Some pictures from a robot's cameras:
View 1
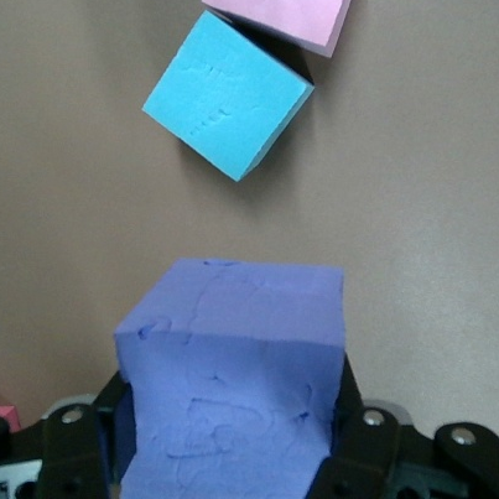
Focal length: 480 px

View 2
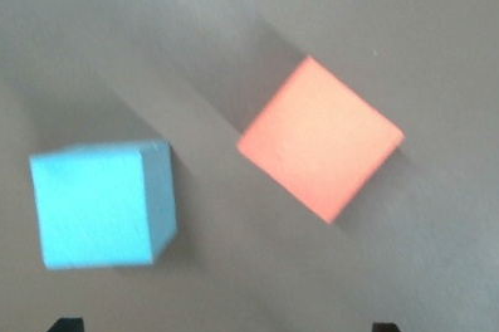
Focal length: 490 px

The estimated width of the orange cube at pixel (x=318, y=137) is 6.5 cm.
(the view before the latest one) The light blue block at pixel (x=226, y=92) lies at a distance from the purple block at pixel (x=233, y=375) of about 14.8 cm.
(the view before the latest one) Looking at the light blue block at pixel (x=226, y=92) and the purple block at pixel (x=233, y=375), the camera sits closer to the purple block.
